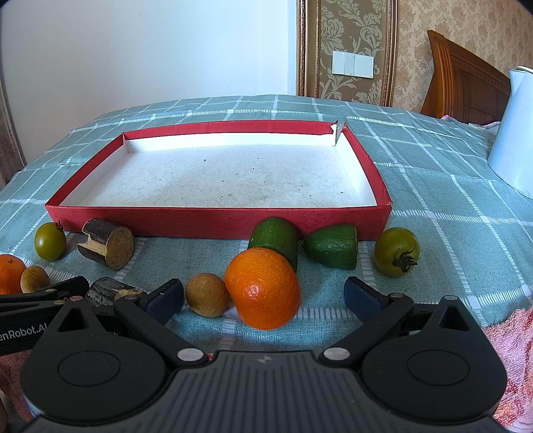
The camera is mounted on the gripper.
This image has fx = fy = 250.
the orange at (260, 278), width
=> 3.4 cm
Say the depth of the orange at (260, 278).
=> 11.6 cm
